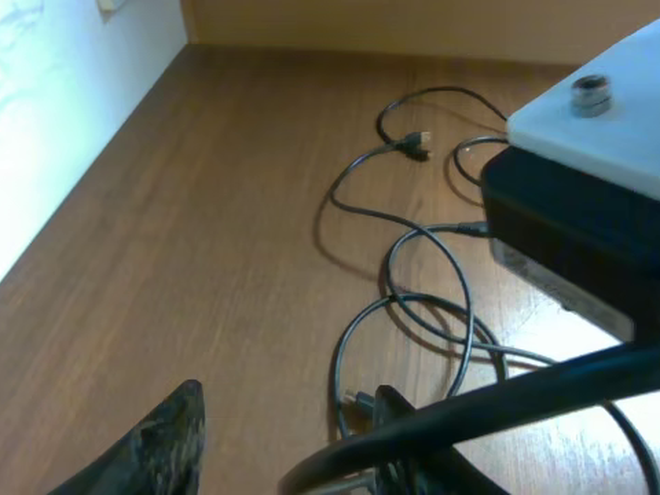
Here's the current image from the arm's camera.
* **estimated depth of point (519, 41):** 75.2 centimetres.
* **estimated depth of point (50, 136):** 48.7 centimetres.
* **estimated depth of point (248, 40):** 80.7 centimetres.
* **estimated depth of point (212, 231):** 48.9 centimetres.
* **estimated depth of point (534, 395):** 6.6 centimetres.
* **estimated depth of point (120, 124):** 62.5 centimetres.
